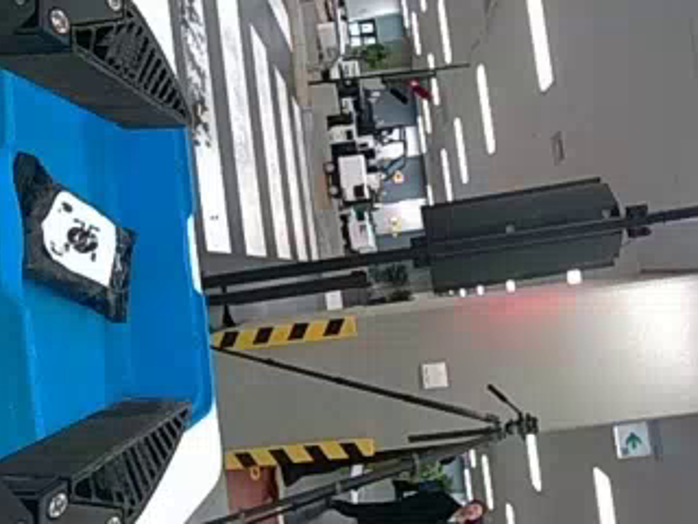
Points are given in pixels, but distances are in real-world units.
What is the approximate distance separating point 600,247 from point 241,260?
2331mm

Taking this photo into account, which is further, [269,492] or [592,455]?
[592,455]

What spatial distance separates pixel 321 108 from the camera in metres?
7.553

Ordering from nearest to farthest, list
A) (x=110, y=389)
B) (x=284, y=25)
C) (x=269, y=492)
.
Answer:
(x=110, y=389)
(x=269, y=492)
(x=284, y=25)

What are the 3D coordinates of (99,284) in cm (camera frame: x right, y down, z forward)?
(-19.8, 1.8, 38.2)

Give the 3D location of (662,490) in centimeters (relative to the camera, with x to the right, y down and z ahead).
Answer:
(218.8, 159.6, 321.5)

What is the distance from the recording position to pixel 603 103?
11.264ft

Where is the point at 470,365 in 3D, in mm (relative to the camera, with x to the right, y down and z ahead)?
(623, 533, 2414)

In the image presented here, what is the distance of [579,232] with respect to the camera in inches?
65.29

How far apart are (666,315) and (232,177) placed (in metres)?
2.716

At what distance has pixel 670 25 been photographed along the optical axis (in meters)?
2.535

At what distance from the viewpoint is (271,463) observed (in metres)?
2.491

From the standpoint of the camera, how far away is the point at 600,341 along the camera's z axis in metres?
2.344

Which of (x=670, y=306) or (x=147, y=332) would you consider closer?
(x=147, y=332)

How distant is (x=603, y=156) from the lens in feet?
11.561

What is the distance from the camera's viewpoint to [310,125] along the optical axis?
24.593 feet

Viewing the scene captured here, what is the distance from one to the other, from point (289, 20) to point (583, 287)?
589.3 centimetres

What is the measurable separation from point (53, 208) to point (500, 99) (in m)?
6.686

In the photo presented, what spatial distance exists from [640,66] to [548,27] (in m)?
1.723

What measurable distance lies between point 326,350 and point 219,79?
2000 millimetres

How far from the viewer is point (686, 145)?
252.8 centimetres

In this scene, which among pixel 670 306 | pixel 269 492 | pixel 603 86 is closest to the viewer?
pixel 670 306

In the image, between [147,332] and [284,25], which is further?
[284,25]
